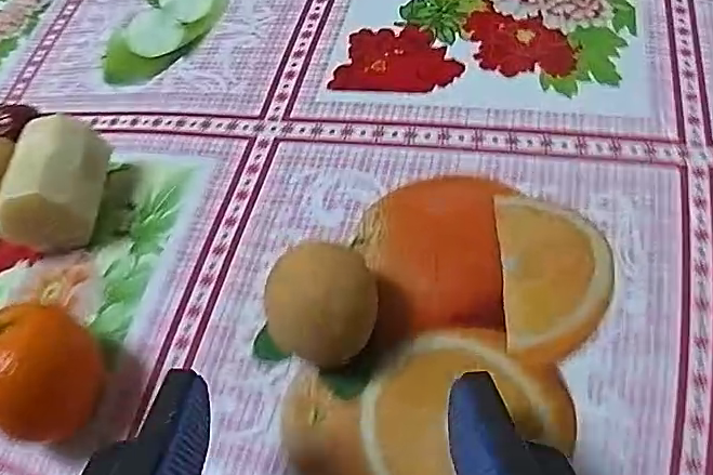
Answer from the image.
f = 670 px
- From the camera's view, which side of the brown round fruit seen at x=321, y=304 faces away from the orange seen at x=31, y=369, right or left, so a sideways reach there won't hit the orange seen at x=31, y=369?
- right
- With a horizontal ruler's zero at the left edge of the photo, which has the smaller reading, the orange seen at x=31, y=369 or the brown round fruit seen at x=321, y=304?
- the orange
